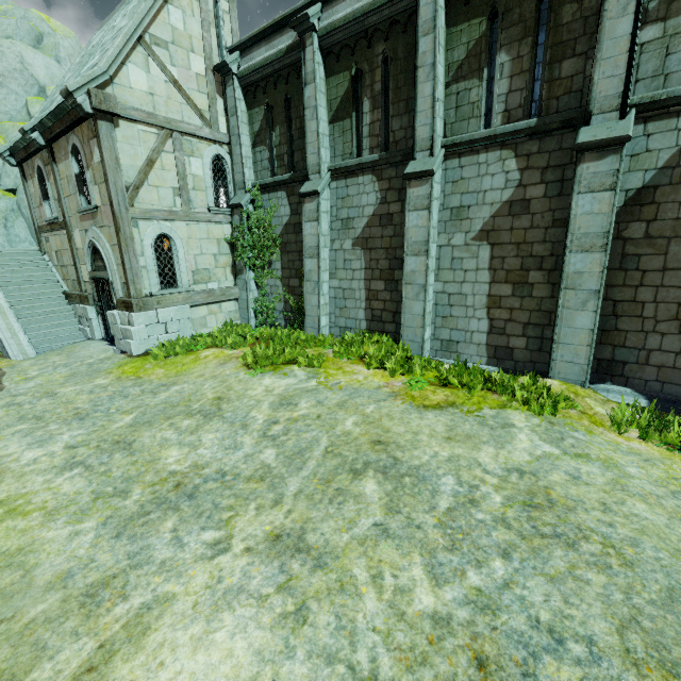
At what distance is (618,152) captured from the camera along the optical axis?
639 centimetres

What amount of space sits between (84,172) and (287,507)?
12.5 m

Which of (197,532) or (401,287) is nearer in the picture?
(197,532)

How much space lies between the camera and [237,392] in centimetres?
788

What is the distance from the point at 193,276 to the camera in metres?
12.4

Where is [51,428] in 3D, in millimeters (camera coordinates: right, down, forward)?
(-5787, 1758, 6820)

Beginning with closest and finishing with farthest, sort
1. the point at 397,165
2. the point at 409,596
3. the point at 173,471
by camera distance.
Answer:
the point at 409,596, the point at 173,471, the point at 397,165

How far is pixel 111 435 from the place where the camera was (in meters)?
6.44

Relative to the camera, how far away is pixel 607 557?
125 inches

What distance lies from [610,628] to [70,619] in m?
4.61

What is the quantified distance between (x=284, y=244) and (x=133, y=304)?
17.7 ft

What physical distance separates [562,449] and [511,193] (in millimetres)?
5980

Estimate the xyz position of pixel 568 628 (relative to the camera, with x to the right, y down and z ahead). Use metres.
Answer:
(1.75, 2.21, 2.61)

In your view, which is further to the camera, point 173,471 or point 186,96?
point 186,96

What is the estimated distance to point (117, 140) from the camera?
10039 mm

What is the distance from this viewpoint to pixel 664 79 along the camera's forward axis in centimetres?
630

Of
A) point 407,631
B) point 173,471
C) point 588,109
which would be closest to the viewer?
point 407,631

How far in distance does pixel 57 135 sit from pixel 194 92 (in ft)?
15.3

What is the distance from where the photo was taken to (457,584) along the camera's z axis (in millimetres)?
2982

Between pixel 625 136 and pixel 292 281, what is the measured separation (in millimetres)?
9601

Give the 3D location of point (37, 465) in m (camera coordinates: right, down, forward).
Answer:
(-4.98, 2.06, 5.61)

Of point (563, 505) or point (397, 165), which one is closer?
point (563, 505)

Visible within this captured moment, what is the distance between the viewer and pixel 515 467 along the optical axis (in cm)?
452
